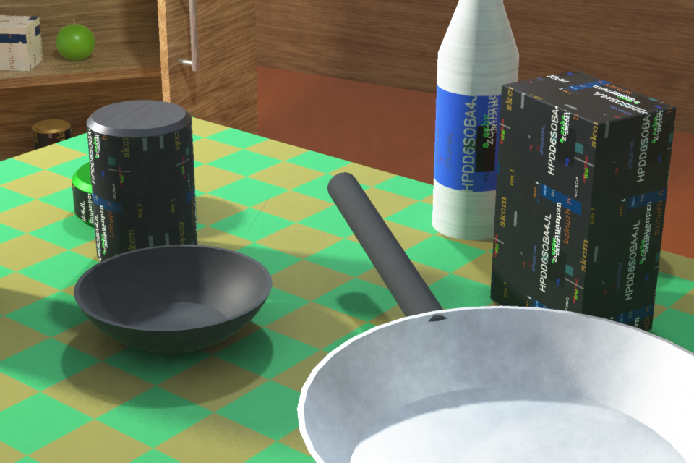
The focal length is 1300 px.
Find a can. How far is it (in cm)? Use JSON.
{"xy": [142, 176], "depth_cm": 89.9}
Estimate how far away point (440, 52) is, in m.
0.959
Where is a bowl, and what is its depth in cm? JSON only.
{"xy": [173, 296], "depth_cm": 88.7}
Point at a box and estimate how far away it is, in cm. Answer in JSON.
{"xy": [580, 197], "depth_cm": 79.4}
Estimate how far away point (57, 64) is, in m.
2.177
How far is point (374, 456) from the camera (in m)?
0.713
